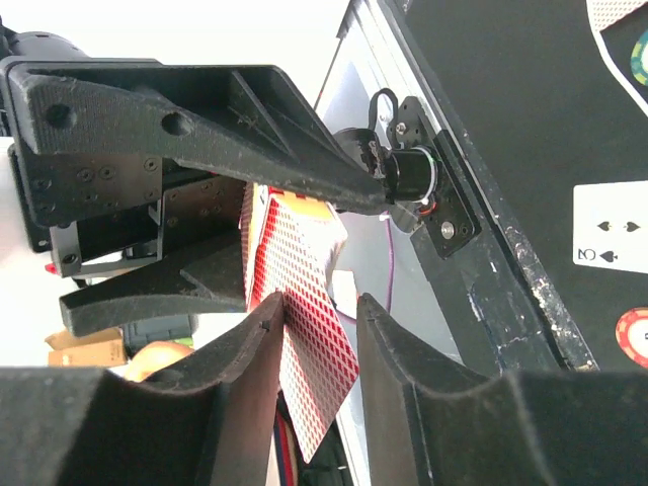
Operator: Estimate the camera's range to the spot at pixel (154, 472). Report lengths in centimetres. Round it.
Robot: Somewhere near 4 centimetres.
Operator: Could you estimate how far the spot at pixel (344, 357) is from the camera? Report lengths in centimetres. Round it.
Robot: It's 12 centimetres away.
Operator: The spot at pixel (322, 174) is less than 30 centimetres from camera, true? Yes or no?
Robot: Yes
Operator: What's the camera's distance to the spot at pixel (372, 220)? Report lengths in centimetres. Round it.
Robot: The depth is 62 centimetres.
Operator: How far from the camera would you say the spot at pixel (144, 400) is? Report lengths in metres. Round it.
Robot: Roughly 0.04 metres.
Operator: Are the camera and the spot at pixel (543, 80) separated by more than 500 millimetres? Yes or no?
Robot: No
